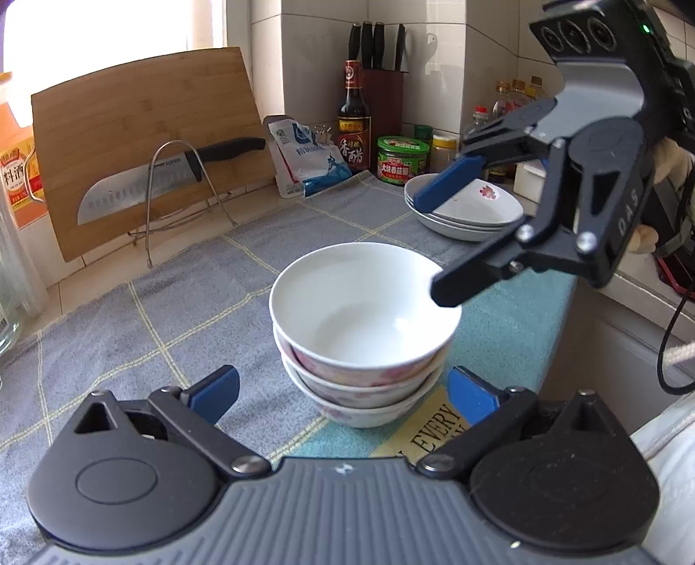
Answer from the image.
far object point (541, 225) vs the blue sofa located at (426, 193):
not in view
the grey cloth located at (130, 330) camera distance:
27.3cm
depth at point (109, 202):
31.5cm
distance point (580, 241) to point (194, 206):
52.9cm
